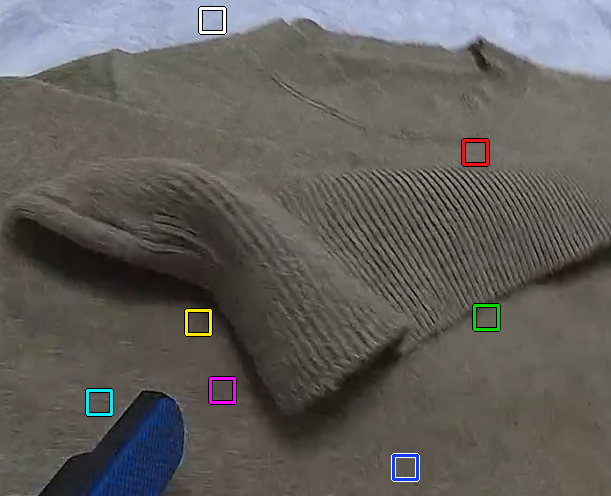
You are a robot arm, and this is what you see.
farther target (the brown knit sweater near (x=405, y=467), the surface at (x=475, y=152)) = surface at (x=475, y=152)
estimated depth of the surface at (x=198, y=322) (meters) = 0.177
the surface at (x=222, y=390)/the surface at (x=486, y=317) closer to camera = surface at (x=222, y=390)
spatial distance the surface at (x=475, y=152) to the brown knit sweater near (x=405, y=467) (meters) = 0.162
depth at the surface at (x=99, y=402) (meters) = 0.152
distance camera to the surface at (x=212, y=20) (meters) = 0.297
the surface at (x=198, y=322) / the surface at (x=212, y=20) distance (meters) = 0.195
